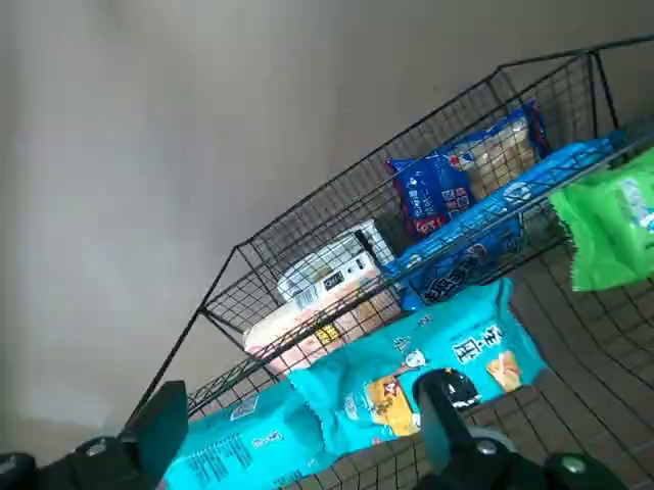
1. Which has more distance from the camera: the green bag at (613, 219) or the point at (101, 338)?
point at (101, 338)
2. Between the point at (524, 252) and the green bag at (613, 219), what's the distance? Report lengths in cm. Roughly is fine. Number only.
21
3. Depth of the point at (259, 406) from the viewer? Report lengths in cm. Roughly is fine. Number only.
22
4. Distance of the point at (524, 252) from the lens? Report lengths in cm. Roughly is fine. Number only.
37
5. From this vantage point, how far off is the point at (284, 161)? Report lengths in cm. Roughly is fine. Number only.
57
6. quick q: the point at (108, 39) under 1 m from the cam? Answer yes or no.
Yes
